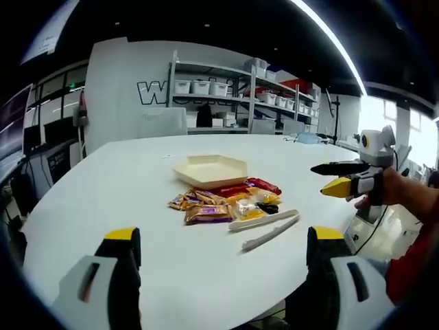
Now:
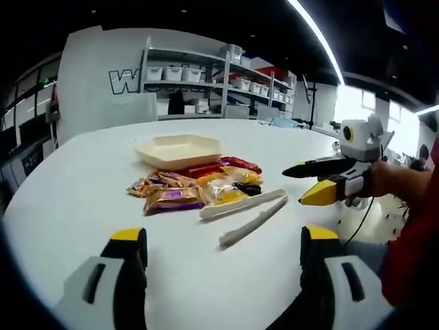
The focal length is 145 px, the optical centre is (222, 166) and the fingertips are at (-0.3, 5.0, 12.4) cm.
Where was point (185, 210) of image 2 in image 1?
[217, 223]
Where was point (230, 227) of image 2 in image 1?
[250, 237]
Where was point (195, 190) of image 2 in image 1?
[226, 207]
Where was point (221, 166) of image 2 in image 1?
[247, 187]
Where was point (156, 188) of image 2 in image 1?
[194, 204]
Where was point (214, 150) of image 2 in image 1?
[242, 172]
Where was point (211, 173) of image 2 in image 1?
[239, 193]
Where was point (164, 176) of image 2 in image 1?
[200, 194]
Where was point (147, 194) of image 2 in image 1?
[187, 209]
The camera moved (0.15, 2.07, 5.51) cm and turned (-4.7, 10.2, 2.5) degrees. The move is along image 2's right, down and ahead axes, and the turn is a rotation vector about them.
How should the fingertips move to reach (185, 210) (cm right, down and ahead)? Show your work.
Match in image 1: (217, 223)
Lens distortion: small
Without the rotation = (217, 223) rotated by (4.7, -10.2, -2.5) degrees = (193, 211)
Shift in x = 193 - 185 = 8 px, too small to triangulate
Depth by eye: about 18.0 cm
Right of the camera: about -4.9 cm
Down from the camera: about 5.9 cm
From the fingertips = (right, down, depth) - fingertips = (-4.9, 5.9, 18.0) - (-0.3, 5.0, 12.4) = (-4.6, 0.9, 5.6) cm
Is that point where the fingertips would close? no
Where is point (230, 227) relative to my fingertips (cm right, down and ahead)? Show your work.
Match in image 1: (250, 237)
Lens distortion: small
Without the rotation = (250, 237) rotated by (4.7, -10.2, -2.5) degrees = (226, 221)
Shift in y = 221 - 227 = -6 px, too small to triangulate
Depth by eye: about 16.1 cm
Right of the camera: about 0.9 cm
Down from the camera: about 7.2 cm
From the fingertips = (right, down, depth) - fingertips = (0.9, 7.2, 16.1) - (-0.3, 5.0, 12.4) = (1.2, 2.2, 3.7) cm
Is that point where the fingertips would close? no
